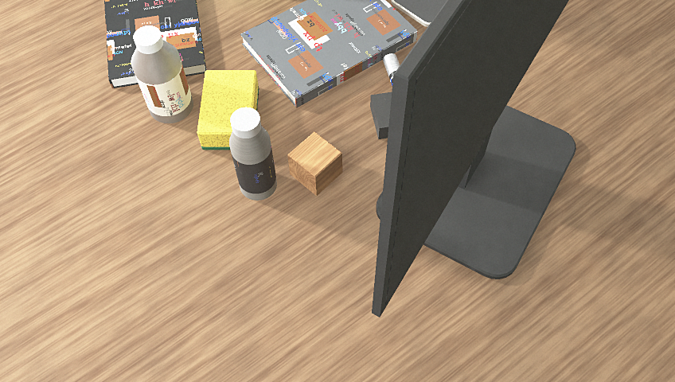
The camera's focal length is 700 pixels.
[request] At what distance from the camera does the point at <96, 187> appear?
[reply] 81.4cm
[request] From the camera, how far is the block at <315, 163>?
[reply] 77.6cm
[request] The monitor at <449, 135> to the book at <325, 44>, how far?
[reply] 44.8cm
[request] Need to know the nearer one: the monitor at <449, 135> or the bottle at <161, 76>.
[reply] the monitor
